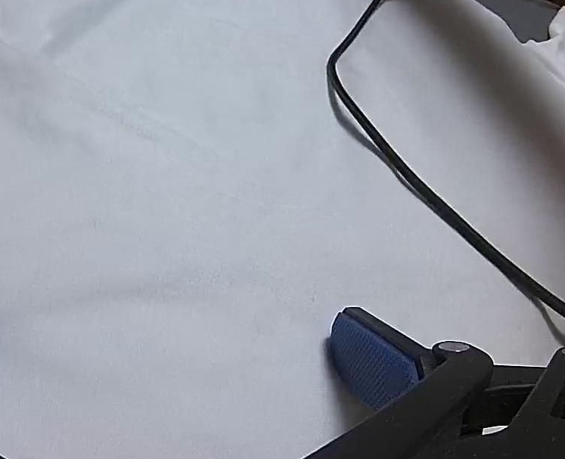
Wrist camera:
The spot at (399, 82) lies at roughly 27.4 centimeters from the camera.
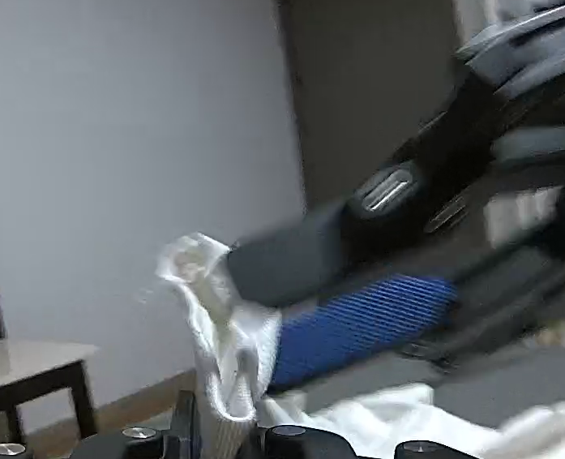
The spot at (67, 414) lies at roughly 183.6 centimeters from the camera.
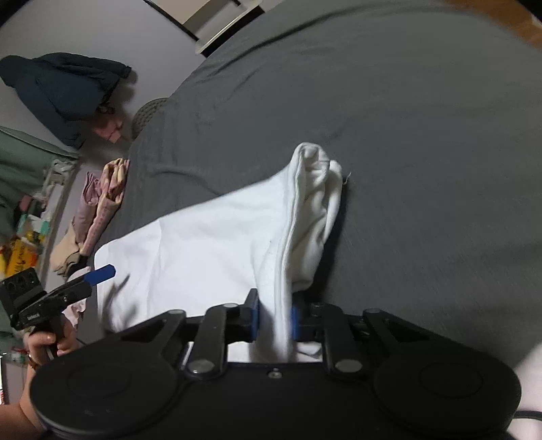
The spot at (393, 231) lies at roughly 13.6 centimeters from the camera.
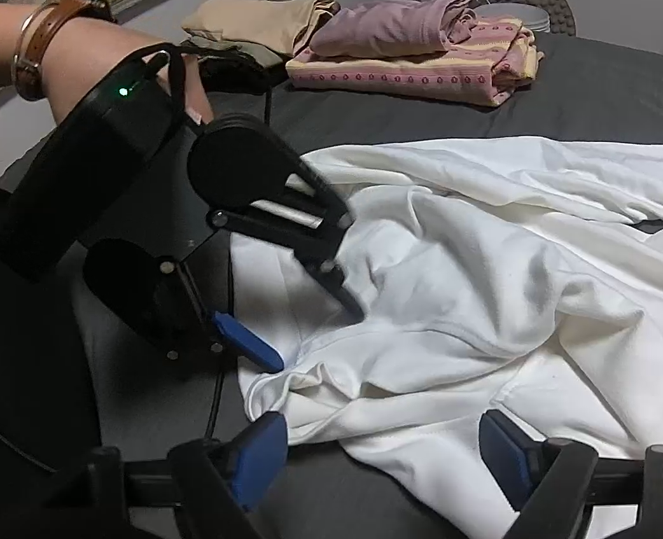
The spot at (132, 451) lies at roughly 25.7 centimeters from the camera.
